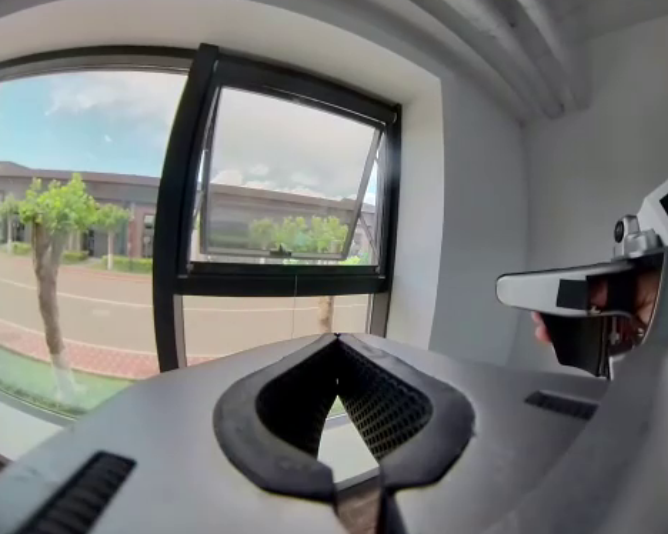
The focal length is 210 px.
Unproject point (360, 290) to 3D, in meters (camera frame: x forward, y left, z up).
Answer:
(0.946, -0.115, -0.104)

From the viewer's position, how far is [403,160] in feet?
2.926

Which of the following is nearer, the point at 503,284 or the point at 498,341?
the point at 503,284

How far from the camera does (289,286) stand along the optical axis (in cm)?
81.1

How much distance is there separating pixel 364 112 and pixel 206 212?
2.850ft

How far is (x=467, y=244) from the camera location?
2.627 ft

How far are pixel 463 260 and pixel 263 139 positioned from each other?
3.266 feet

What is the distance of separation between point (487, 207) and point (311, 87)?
95.7cm

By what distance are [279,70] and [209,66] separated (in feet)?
0.917

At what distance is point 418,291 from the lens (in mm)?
838

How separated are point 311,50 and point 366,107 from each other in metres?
0.360

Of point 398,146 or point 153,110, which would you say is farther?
point 398,146

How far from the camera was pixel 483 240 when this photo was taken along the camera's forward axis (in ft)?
2.795

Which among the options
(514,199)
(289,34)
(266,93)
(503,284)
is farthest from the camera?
(514,199)

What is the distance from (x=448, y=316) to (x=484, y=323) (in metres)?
0.341

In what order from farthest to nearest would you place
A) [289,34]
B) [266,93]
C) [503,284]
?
[266,93]
[289,34]
[503,284]

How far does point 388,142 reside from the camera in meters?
0.899

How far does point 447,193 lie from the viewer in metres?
0.711

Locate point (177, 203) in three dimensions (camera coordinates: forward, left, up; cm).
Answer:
(58.3, 50.5, 18.8)

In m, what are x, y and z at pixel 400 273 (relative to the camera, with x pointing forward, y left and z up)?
(0.936, -0.293, -0.033)

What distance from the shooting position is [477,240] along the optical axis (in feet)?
2.722

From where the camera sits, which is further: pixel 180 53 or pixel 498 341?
pixel 498 341

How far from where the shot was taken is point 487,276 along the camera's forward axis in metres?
0.906
